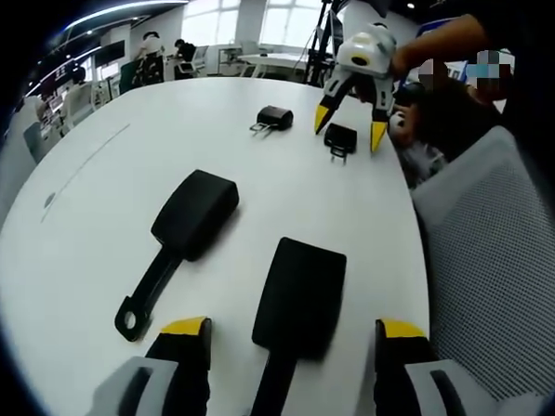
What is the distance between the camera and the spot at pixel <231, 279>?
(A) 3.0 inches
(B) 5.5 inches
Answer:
(B)
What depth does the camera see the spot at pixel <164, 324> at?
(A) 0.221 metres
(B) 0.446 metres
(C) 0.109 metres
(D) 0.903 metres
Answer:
(C)
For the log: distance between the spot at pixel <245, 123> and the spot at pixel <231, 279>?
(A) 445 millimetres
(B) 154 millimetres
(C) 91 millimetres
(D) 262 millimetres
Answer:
(D)
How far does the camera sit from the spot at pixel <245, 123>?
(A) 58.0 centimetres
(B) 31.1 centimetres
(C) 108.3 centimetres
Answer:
(B)
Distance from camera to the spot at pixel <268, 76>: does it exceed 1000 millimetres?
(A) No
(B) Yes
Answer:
(B)
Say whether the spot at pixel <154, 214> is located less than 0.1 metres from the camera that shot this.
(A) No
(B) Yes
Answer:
(A)
